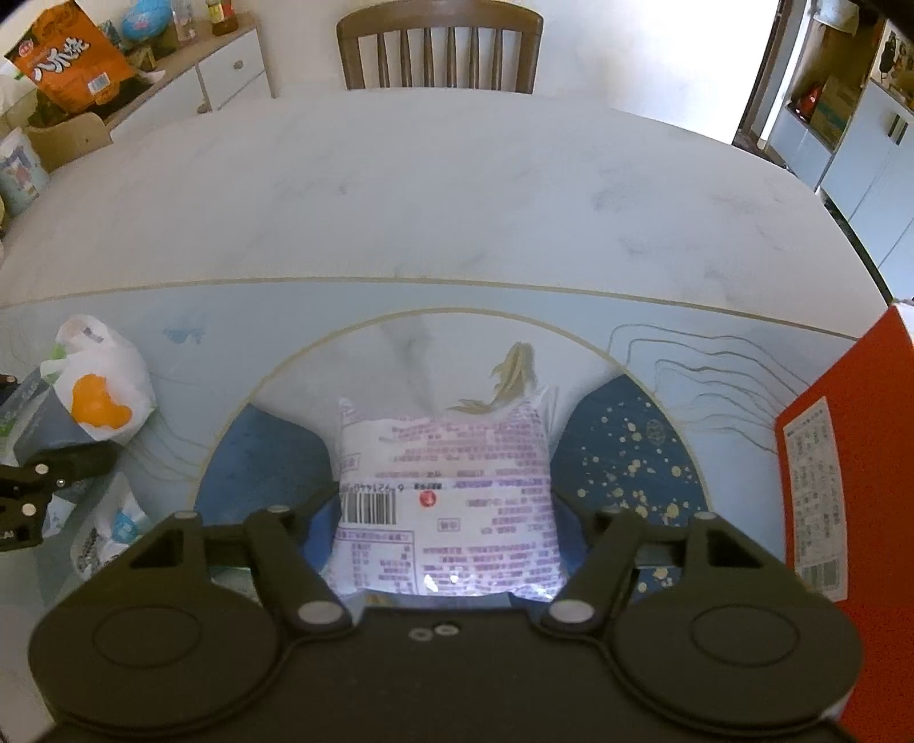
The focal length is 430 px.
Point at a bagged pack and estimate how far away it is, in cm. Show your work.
Position in the image: (445, 504)
Edge pixels: (341, 506), (550, 494)
Size in the image = sqrt((550 - 341)^2 + (506 - 494)^2) = 209 px
Real size: about 5.7 cm
Distance = focal length * real size / size in the image = 430 * 5.7 / 209 = 11.7 cm
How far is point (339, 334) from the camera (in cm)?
21.9
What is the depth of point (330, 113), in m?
0.35
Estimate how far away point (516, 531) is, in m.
0.11
